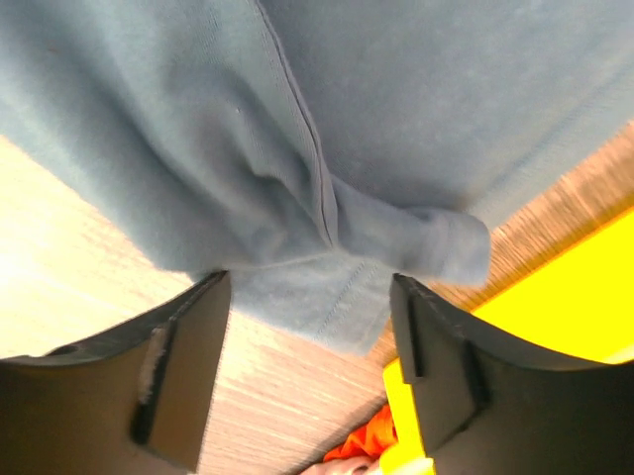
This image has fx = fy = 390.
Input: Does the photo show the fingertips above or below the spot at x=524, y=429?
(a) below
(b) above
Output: (b) above
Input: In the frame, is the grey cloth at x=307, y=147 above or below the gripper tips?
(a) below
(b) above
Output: (b) above
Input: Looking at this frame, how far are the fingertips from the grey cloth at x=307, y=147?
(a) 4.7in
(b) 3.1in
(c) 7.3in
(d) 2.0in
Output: (d) 2.0in
